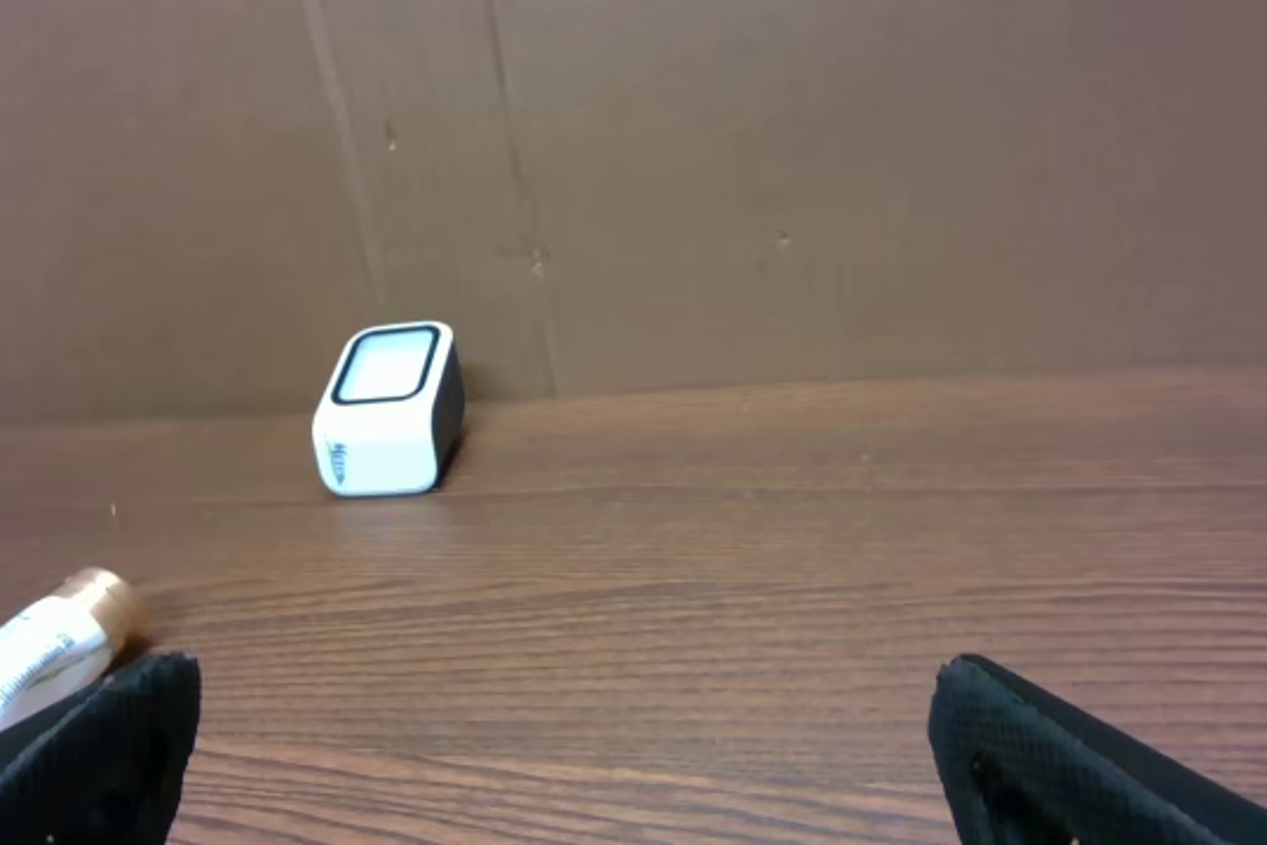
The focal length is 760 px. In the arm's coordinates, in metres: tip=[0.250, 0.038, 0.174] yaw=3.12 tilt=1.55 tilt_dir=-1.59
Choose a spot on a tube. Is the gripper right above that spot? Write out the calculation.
Tube: pixel (57, 644)
Spot straight below the gripper: below the image
Gap right in the image: about -0.275 m
Gap up in the image: about 0.216 m
Image right, in the arm's axes = (cos(yaw), sin(yaw)) = (cos(3.12), sin(3.12)) = (-1.000, 0.022)
Image up, in the arm's axes = (-sin(yaw), cos(yaw)) = (-0.022, -1.000)
Move = gap right * image right + gap up * image up = -0.275 * (-1.000, 0.022) + 0.216 * (-0.022, -1.000) = (0.270, -0.222) m
Goal = tip + move = (0.250, 0.038) + (0.270, -0.222) = (0.520, -0.184) m
Distance to move = sqrt(0.270^2 + (-0.222)^2) = 0.350 m
Lined up (within 0.02 m)? 0.350 >= 0.02, so no
